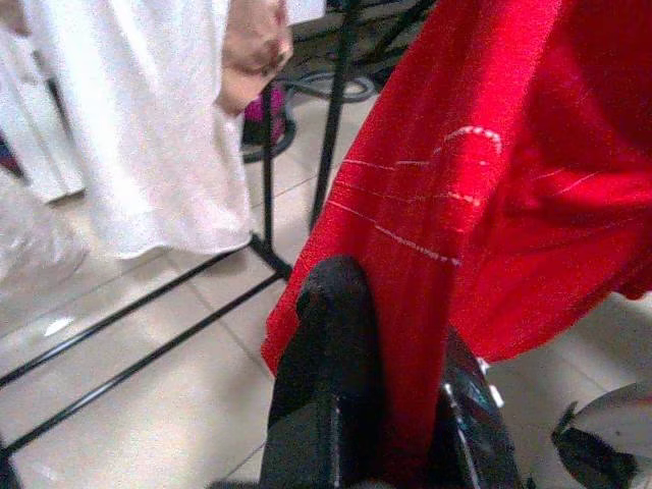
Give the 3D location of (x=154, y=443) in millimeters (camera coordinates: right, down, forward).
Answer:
(-307, 343, 721)

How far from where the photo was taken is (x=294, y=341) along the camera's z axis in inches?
2.74

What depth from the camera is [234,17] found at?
1.632 feet

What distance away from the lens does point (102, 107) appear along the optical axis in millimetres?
583

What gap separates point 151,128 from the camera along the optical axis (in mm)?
628

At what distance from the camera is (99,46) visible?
52.9 centimetres

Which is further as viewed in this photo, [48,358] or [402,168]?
[48,358]

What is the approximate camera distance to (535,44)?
61mm

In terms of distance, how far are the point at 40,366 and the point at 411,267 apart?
935 mm

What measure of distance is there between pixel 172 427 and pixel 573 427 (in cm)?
64.0

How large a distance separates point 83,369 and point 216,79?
602mm

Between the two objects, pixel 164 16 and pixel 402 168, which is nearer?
pixel 402 168

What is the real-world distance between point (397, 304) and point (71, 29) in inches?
24.58

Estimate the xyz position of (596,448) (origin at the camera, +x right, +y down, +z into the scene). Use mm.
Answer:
(311, 230, 472)

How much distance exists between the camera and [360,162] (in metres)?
0.124

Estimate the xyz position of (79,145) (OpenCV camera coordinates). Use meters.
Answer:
(-0.386, -0.162, 0.632)

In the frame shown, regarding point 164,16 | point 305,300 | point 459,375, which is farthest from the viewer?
point 164,16

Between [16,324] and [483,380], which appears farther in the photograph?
[16,324]

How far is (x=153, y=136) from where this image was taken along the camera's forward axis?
0.637 metres

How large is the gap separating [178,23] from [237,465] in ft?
2.283

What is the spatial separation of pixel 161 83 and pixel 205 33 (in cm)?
10.7

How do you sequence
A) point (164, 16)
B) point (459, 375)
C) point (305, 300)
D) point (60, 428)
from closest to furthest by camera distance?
point (459, 375), point (305, 300), point (164, 16), point (60, 428)

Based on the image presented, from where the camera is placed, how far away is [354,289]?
74mm
